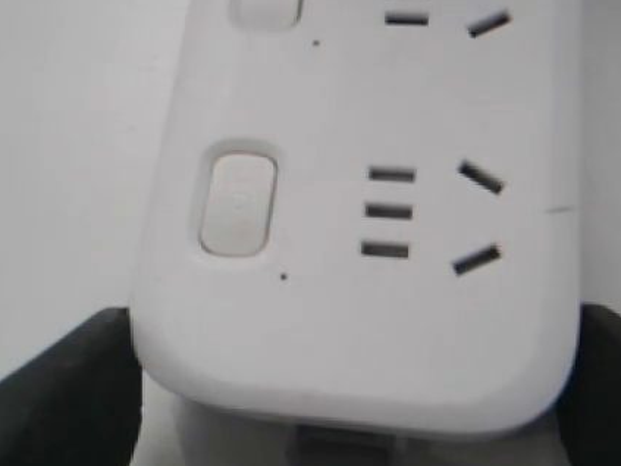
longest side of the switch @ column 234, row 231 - 17 mm
